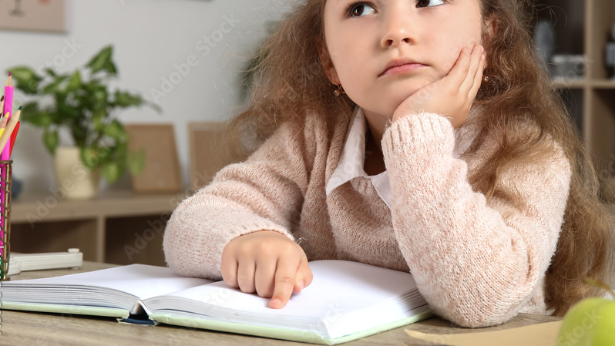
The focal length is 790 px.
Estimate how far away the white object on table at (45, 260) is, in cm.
94.9
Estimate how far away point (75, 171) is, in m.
2.48
